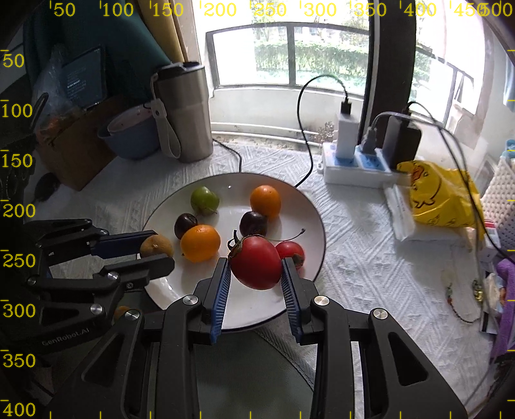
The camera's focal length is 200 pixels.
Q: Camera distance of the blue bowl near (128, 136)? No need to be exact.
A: 28 cm.
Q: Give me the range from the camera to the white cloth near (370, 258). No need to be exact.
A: 17 cm.
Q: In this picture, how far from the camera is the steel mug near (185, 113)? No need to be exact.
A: 25 cm.
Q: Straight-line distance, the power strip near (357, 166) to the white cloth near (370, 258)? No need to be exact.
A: 12 cm.
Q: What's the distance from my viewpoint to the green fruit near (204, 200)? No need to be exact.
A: 21 cm.
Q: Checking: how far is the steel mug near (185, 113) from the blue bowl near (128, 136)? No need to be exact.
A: 12 cm.
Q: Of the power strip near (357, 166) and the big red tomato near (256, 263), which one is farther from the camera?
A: The power strip.
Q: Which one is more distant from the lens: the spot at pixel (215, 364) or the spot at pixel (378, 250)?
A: The spot at pixel (378, 250).
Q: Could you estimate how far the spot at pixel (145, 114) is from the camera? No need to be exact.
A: 35 cm.
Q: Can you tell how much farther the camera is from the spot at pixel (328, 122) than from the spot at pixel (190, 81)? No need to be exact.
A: 126 cm.
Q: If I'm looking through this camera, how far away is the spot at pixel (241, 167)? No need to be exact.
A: 29 cm.
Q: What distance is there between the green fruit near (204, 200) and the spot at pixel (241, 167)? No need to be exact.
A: 10 cm.
